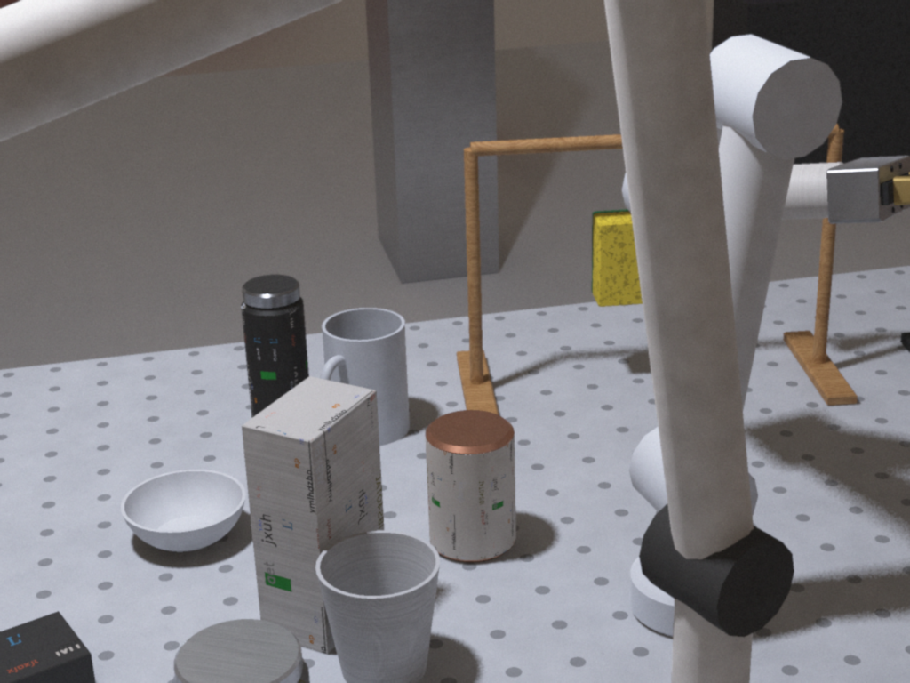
Say the depth of the mug located at column 371, row 362.
=> 1.42 metres
Say the depth of the jar located at column 274, row 338.
=> 1.44 metres
Say the depth of the box located at column 309, row 494.
=> 1.10 metres
Say the depth of the can located at column 471, row 486.
=> 1.23 metres
Say the depth of the spot at pixel column 780, row 39.
=> 4.16 metres
Say the depth of the spot at pixel column 329, row 370.
=> 1.41 metres
